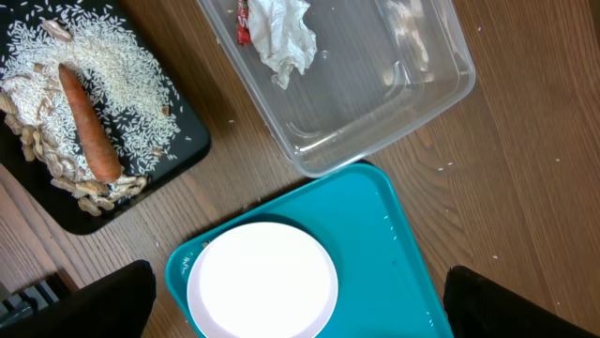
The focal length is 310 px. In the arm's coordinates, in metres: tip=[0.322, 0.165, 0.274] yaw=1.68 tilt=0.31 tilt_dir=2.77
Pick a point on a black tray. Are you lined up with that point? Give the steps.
Black tray: at (76, 221)
Spot straight below the gripper: (266, 157)
Gap right in the image ~ -0.213 m
Gap up in the image ~ -0.067 m
Image right, in the arm's axes = (cos(yaw), sin(yaw)) = (cos(1.68), sin(1.68)) = (-0.109, 0.994)
Image up, in the arm's axes = (-sin(yaw), cos(yaw)) = (-0.994, -0.109)
Move = gap right * image right + gap up * image up = -0.213 * (-0.109, 0.994) + (-0.067) * (-0.994, -0.109) = (0.090, -0.204) m
Goal = tip + move = (0.322, 0.165) + (0.090, -0.204) = (0.412, -0.039) m
Distance to move = sqrt(0.090**2 + (-0.204)**2) = 0.223 m
Lined up (within 0.02 m)? 0.223 >= 0.02, so no
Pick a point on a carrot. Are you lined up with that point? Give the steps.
Carrot: at (98, 150)
Spot straight below the gripper: (266, 157)
Gap right in the image ~ -0.174 m
Gap up in the image ~ 0.013 m
Image right, in the arm's axes = (cos(yaw), sin(yaw)) = (cos(1.68), sin(1.68)) = (-0.109, 0.994)
Image up, in the arm's axes = (-sin(yaw), cos(yaw)) = (-0.994, -0.109)
Move = gap right * image right + gap up * image up = -0.174 * (-0.109, 0.994) + 0.013 * (-0.994, -0.109) = (0.006, -0.174) m
Goal = tip + move = (0.322, 0.165) + (0.006, -0.174) = (0.328, -0.009) m
Distance to move = sqrt(0.006**2 + (-0.174)**2) = 0.174 m
Lined up (within 0.02 m)? 0.174 >= 0.02, so no
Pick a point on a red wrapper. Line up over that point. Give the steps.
Red wrapper: at (245, 40)
Spot straight below the gripper: (266, 157)
Gap right in the image ~ -0.022 m
Gap up in the image ~ 0.127 m
Image right, in the arm's axes = (cos(yaw), sin(yaw)) = (cos(1.68), sin(1.68)) = (-0.109, 0.994)
Image up, in the arm's axes = (-sin(yaw), cos(yaw)) = (-0.994, -0.109)
Move = gap right * image right + gap up * image up = -0.022 * (-0.109, 0.994) + 0.127 * (-0.994, -0.109) = (-0.124, -0.036) m
Goal = tip + move = (0.322, 0.165) + (-0.124, -0.036) = (0.198, 0.129) m
Distance to move = sqrt((-0.124)**2 + (-0.036)**2) = 0.129 m
Lined up before the move (within 0.02 m)? 0.129 >= 0.02, so no
